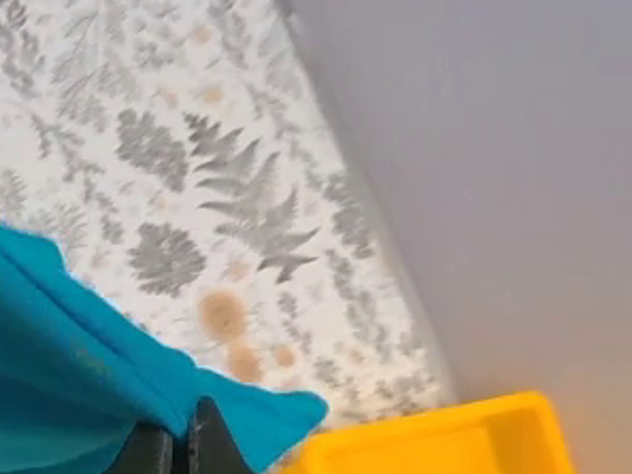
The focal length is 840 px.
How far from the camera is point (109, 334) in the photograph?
0.142 metres

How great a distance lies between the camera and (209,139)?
0.675m

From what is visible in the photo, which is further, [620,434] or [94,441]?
[620,434]

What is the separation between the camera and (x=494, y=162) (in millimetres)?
689

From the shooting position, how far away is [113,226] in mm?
591

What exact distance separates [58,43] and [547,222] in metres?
0.394

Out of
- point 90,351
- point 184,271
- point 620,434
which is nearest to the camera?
point 90,351

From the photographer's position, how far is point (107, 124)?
622 millimetres

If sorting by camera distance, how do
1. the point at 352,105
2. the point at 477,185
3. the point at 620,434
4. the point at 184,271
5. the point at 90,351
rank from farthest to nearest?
the point at 352,105 → the point at 477,185 → the point at 620,434 → the point at 184,271 → the point at 90,351

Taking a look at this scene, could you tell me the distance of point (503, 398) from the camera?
2.197ft

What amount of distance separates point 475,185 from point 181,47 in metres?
0.264

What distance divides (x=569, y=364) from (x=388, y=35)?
0.309m

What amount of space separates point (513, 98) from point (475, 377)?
23.3cm

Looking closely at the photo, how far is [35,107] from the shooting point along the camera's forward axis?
0.590 meters

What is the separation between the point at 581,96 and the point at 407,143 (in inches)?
6.27

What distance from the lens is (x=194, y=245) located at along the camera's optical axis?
625 mm

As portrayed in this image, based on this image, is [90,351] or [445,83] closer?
[90,351]

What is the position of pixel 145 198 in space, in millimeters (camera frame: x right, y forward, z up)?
(-127, 615, 28)

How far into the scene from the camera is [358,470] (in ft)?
2.067

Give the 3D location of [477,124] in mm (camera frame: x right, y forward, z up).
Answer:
(125, 694, 87)

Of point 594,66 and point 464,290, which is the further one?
point 464,290

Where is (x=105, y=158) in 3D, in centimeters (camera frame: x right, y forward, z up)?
(-15.6, 60.9, 5.8)

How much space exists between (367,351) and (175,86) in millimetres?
264
